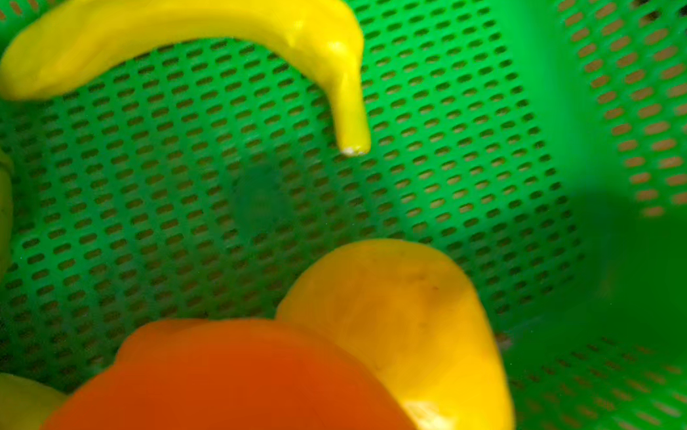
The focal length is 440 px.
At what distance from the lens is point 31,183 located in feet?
0.54

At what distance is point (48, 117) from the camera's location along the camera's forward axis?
0.557ft

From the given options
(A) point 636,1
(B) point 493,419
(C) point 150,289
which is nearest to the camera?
(B) point 493,419

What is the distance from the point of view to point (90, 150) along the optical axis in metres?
0.17

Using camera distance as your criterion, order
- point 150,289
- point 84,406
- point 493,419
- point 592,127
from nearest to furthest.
point 84,406
point 493,419
point 150,289
point 592,127

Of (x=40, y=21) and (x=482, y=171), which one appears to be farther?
(x=482, y=171)

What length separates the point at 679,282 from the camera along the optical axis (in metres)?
0.22

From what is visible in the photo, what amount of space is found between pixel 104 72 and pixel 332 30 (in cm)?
9.9

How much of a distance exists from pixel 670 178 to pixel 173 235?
8.25 inches

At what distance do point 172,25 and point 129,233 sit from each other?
8.4 cm

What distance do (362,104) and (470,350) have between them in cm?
10.3

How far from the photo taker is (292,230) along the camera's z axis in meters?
0.20

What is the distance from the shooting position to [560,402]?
18.9cm

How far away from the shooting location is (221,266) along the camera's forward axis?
7.35 inches

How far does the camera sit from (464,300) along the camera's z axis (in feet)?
0.46

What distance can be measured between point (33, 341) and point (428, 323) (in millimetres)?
156

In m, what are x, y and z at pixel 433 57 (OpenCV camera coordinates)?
(0.040, -0.071, 0.224)

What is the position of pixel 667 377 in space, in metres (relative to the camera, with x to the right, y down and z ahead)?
(0.110, 0.054, 0.191)

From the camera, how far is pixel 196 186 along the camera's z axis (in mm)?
186

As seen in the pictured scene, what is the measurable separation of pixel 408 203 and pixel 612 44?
0.347ft

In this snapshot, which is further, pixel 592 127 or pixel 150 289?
pixel 592 127

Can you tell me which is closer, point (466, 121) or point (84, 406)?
point (84, 406)

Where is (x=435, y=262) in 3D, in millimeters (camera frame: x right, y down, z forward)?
(26, 13, 148)
